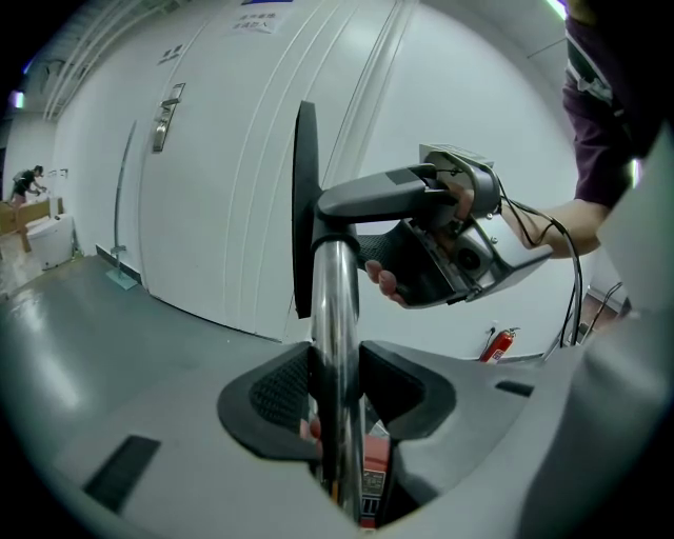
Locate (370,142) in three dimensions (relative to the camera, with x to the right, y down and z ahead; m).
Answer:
(0.113, -0.432, 0.458)

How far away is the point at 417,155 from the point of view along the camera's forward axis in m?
0.476

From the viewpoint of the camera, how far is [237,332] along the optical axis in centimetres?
69.4

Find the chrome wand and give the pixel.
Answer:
(335,337)

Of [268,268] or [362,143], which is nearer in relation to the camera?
[362,143]

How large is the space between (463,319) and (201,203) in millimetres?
1397

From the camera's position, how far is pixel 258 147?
0.439 meters

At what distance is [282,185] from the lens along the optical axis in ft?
1.623

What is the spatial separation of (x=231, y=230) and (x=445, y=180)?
0.654 metres

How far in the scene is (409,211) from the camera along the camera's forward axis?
0.342ft

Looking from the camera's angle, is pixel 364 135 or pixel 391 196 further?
pixel 364 135

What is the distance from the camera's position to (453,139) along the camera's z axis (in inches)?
17.60

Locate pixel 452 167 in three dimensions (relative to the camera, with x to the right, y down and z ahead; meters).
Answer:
(0.094, -0.082, 0.100)

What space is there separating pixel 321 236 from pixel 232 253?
614 mm

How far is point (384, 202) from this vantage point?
99 millimetres

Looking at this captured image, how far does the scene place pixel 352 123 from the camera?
16.95 inches

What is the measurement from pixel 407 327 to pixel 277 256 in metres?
0.689

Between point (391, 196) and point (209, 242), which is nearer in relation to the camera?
point (391, 196)
